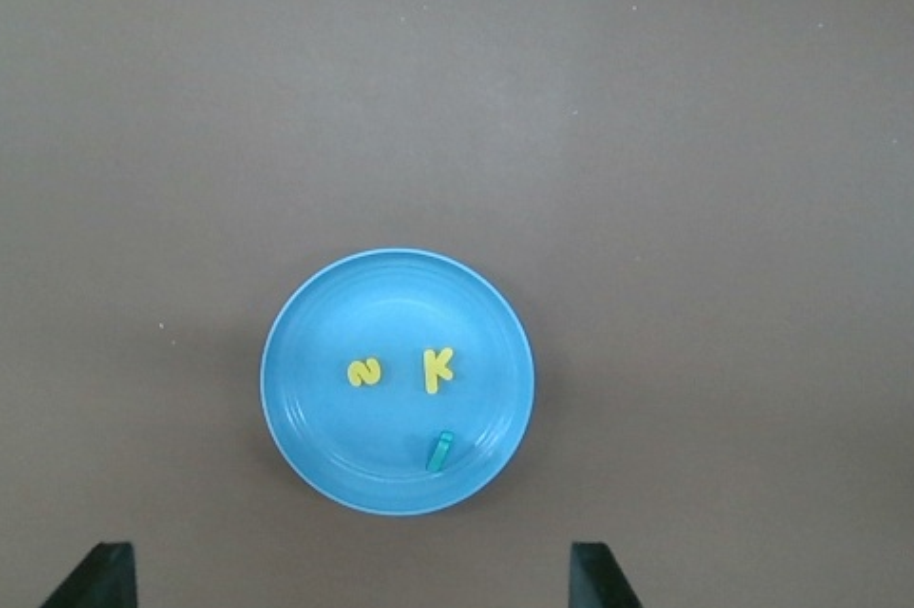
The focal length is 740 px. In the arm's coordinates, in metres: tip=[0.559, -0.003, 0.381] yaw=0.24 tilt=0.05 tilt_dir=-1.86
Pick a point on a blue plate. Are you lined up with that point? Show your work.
Blue plate: pixel (398, 432)
Going straight down, the gripper lands at: (401, 295)
Gap right in the image ~ -0.004 m
Gap up in the image ~ -0.104 m
Image right, in the arm's axes = (cos(yaw), sin(yaw)) = (cos(0.24), sin(0.24)) = (0.971, 0.238)
Image up, in the arm's axes = (-sin(yaw), cos(yaw)) = (-0.238, 0.971)
Move = gap right * image right + gap up * image up = -0.004 * (0.971, 0.238) + (-0.104) * (-0.238, 0.971) = (0.021, -0.102) m
Goal = tip + move = (0.559, -0.003) + (0.021, -0.102) = (0.580, -0.105) m
Distance to move = sqrt(0.021**2 + (-0.102)**2) = 0.104 m
Lined up (within 0.02 m)? 0.104 >= 0.02, so no
